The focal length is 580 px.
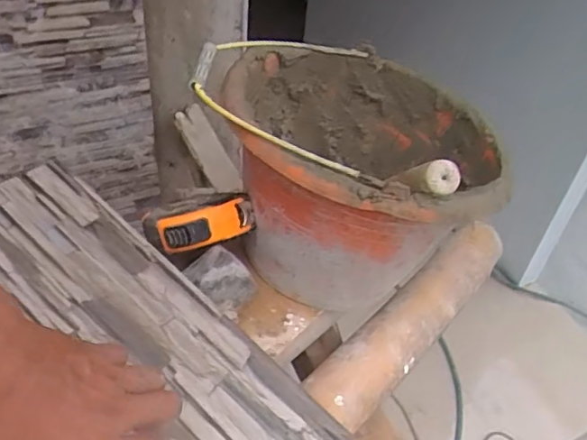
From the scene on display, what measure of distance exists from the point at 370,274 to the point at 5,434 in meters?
0.362

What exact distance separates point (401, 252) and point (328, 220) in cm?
8.2

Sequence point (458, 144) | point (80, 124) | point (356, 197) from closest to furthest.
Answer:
point (356, 197), point (458, 144), point (80, 124)

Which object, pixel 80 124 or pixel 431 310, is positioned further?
pixel 80 124

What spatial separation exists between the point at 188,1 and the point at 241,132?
0.529 m

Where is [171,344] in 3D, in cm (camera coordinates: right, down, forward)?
(-10.5, 10.7, 49.6)

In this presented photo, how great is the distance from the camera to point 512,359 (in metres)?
2.556

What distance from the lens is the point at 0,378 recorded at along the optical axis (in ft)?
0.915

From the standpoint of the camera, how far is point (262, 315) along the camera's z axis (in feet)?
1.989

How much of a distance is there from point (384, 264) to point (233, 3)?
596mm

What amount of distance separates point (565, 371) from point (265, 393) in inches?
93.57

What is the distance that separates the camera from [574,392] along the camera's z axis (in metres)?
2.420

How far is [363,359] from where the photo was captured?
60.3 centimetres

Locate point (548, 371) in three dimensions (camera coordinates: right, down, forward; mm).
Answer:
(1100, 651, 2492)

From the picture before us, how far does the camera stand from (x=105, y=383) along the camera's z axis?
1.102 ft

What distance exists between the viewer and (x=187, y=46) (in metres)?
0.990

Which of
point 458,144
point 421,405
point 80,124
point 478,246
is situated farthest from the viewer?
point 421,405

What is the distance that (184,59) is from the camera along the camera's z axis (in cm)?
100.5

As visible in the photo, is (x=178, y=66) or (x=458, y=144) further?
(x=178, y=66)

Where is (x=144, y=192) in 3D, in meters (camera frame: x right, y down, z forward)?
(-0.282, -0.052, 1.094)

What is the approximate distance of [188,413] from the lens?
0.462 metres

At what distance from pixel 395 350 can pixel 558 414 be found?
2070mm

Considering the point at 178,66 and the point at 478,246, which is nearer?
the point at 478,246
